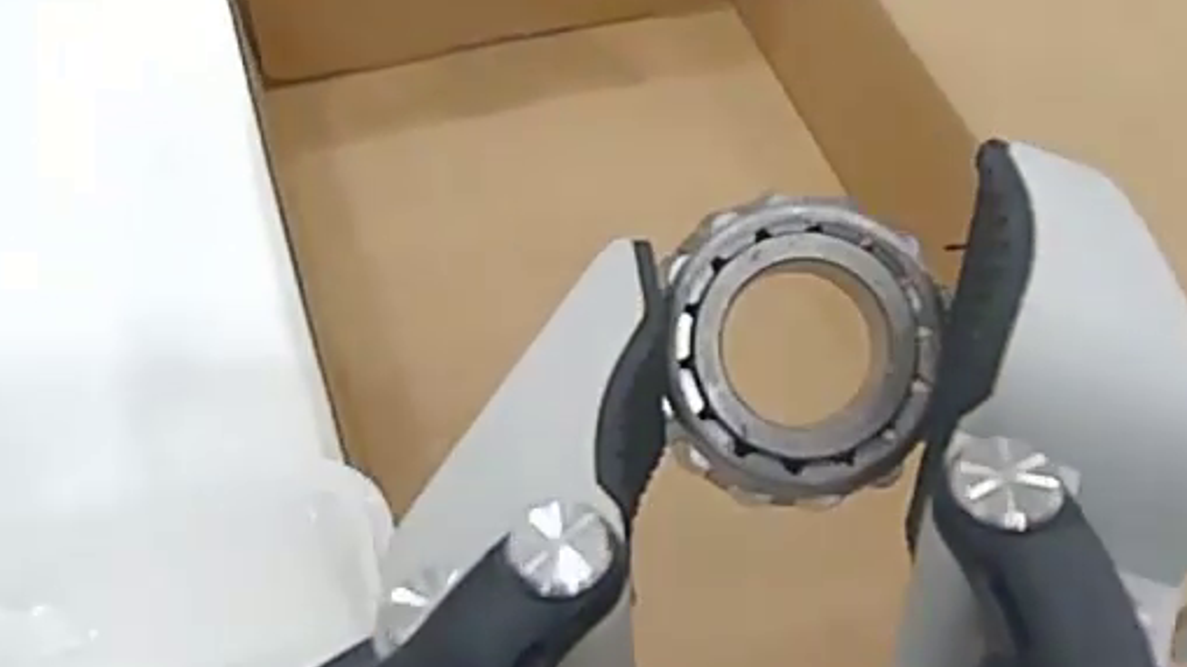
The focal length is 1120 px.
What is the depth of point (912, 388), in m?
0.119
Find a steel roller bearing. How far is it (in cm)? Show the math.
Location: (756, 455)
Edges: (803, 197), (803, 502)
Apparent size = 502 - 197 = 305 px
True size ≈ 3.3 cm
Depth = focal length · true size / apparent size = 1120 · 3.3 / 305 = 12.1 cm
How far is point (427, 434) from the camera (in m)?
0.348
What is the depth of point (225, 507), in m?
0.331
